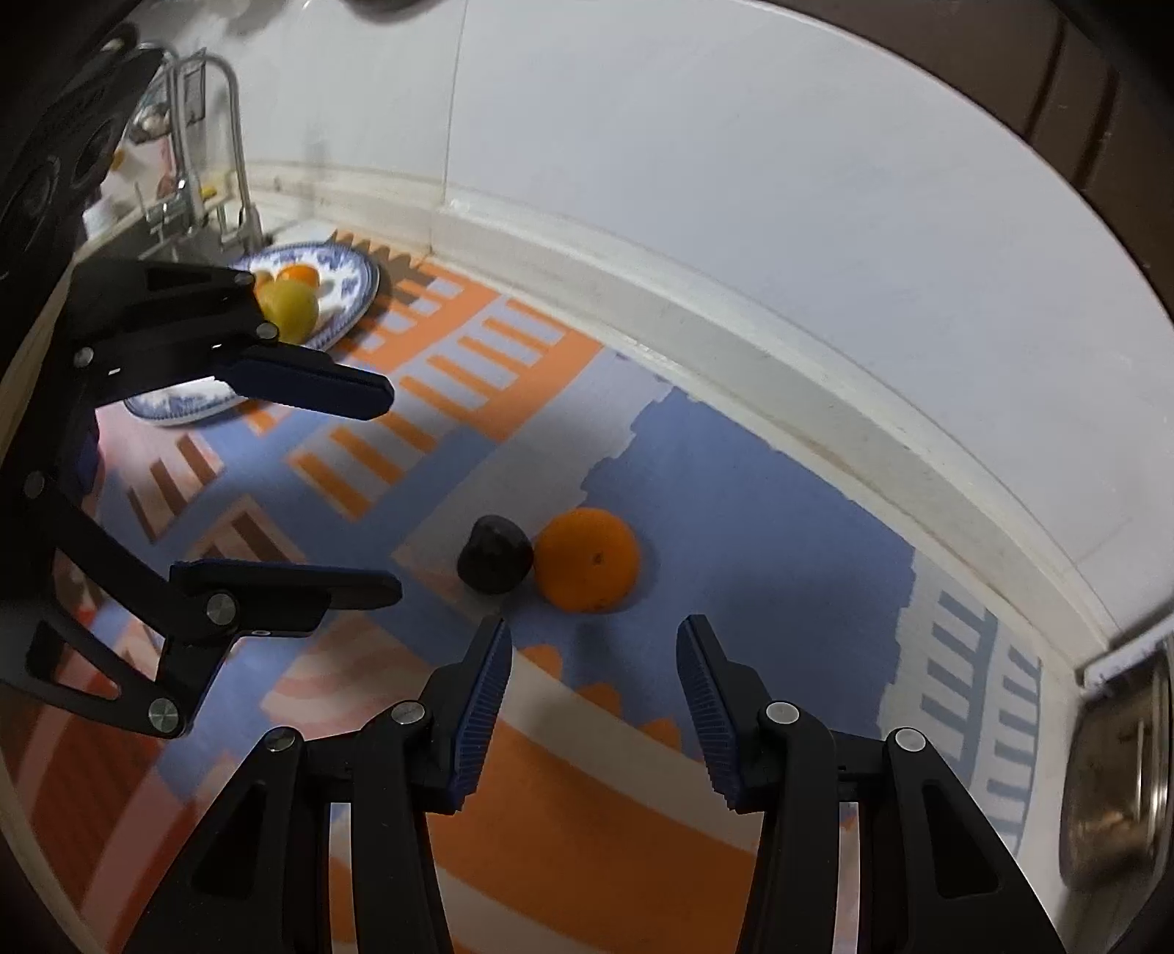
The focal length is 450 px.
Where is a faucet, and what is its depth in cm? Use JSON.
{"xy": [250, 233], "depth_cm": 30.1}
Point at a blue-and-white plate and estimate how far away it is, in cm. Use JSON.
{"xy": [348, 286], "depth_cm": 26.3}
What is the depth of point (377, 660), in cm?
15.2
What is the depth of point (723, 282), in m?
0.25
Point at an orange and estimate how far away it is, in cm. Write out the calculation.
Location: (585, 555)
Edge pixels: (534, 560), (639, 560)
Apparent size = 639 - 534 = 105 px
Real size ≈ 3.9 cm
Depth = focal length × real size / apparent size = 450 × 3.9 / 105 = 16.7 cm
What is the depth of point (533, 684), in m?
0.16
